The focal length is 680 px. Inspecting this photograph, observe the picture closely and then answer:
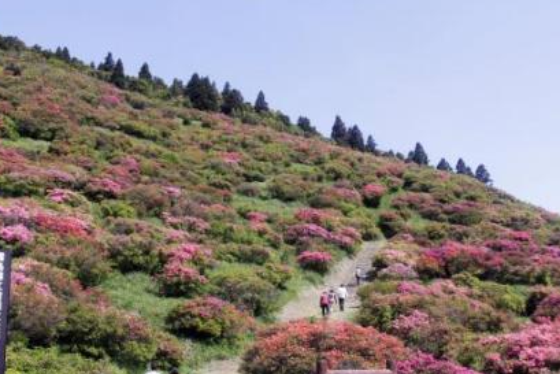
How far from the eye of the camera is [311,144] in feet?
225

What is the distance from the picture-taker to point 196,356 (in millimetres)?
20261

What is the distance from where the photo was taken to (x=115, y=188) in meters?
37.3

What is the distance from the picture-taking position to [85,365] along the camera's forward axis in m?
15.5

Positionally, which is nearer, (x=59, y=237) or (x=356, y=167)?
(x=59, y=237)

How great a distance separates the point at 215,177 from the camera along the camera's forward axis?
47.1 meters

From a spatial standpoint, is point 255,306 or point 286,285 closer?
point 255,306

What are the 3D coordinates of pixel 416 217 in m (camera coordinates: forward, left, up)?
(49.04, -9.97, -2.19)

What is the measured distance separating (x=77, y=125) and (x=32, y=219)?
26947 mm

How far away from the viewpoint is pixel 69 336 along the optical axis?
1797cm

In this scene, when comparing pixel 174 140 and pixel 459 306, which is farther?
pixel 174 140

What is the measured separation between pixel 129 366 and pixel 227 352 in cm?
372

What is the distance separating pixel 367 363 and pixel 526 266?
65.7ft

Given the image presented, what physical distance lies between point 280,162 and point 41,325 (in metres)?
41.5

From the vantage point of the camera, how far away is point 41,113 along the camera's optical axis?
51565 millimetres

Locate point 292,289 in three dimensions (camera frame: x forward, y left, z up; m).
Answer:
(30.21, -0.55, -4.60)

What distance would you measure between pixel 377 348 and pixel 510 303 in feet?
40.7

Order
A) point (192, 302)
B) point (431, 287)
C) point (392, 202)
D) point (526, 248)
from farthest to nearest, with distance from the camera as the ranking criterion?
point (392, 202) > point (526, 248) > point (431, 287) > point (192, 302)

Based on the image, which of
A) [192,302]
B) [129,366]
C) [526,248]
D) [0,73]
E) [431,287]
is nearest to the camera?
[129,366]

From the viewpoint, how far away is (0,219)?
83.7 feet

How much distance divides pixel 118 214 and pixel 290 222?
1101 cm

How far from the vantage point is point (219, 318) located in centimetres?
2180

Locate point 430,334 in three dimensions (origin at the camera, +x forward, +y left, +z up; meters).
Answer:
(20.46, -4.61, -4.53)
